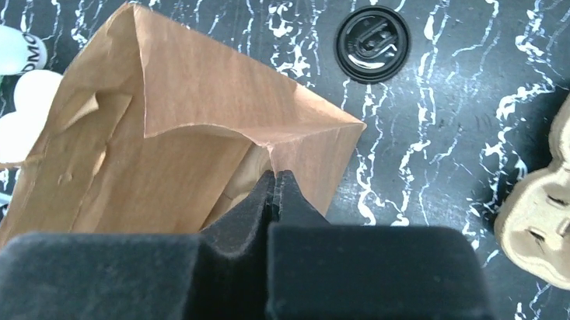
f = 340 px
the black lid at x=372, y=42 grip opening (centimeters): 8.4
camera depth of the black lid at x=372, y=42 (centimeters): 38.7
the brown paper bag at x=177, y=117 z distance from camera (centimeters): 17.8
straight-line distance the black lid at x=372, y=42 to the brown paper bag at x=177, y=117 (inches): 10.9
